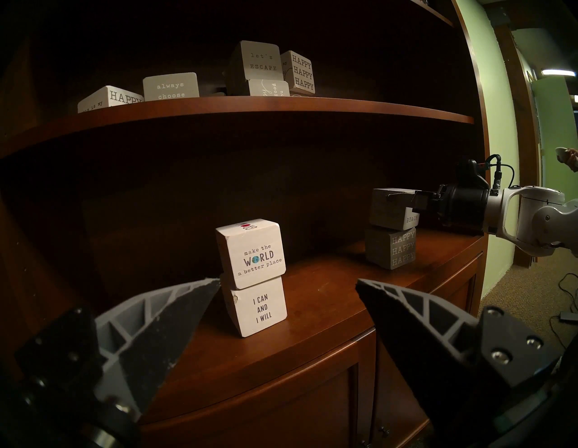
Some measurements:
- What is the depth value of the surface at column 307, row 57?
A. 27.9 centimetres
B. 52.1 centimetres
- B.
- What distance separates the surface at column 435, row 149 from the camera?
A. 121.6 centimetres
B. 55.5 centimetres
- B.
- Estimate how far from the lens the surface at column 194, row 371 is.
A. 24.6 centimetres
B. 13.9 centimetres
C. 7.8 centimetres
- A.
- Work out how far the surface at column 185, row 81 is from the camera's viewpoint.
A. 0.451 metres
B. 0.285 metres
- B.
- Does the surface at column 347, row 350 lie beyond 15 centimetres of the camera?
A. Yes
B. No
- A.
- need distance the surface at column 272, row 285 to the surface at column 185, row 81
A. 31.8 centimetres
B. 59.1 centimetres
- A.
